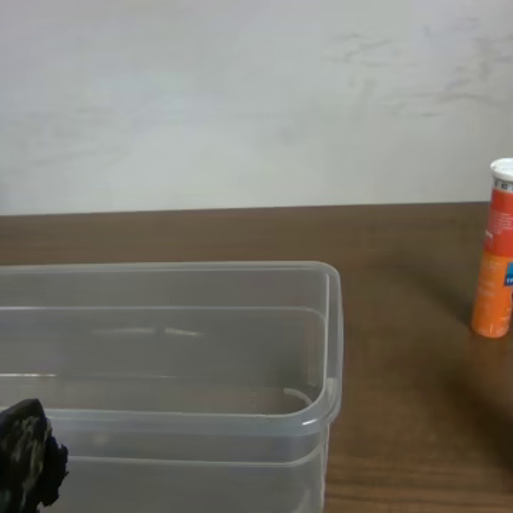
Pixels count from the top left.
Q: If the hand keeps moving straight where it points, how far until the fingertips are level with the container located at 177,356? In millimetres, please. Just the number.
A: 207
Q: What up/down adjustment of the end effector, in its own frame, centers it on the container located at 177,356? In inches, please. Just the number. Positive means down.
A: +5.5
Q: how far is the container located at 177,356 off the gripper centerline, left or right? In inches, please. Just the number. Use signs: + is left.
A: +2.7
